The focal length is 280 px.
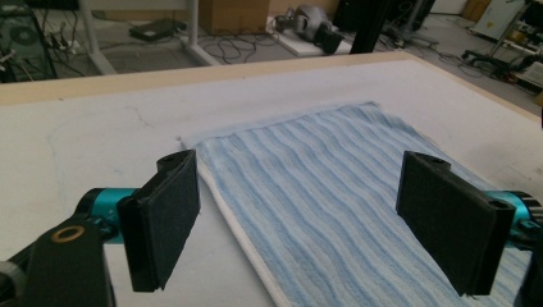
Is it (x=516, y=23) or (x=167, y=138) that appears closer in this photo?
(x=167, y=138)

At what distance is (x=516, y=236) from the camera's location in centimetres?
6.6

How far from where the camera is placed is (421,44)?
318.2cm

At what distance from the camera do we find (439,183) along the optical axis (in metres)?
0.08

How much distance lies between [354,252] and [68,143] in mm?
233

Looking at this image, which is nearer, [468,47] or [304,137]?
[304,137]

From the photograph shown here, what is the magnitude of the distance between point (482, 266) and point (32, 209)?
0.743 ft

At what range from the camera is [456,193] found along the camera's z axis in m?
0.07

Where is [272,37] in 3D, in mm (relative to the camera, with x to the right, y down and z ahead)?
(14, -979, 2362)

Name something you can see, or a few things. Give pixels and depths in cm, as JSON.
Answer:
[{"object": "striped cloth", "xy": [320, 186], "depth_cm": 23.5}]

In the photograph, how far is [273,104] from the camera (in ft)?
1.06

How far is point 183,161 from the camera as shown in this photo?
0.09m

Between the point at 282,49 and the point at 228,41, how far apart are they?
0.42m

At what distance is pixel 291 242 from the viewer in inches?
7.41

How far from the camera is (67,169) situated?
0.20 m

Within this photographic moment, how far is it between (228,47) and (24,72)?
120.8 cm

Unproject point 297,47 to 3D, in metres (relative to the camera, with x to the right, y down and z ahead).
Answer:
(0.214, -0.822, 2.179)

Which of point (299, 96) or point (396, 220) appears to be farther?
point (299, 96)
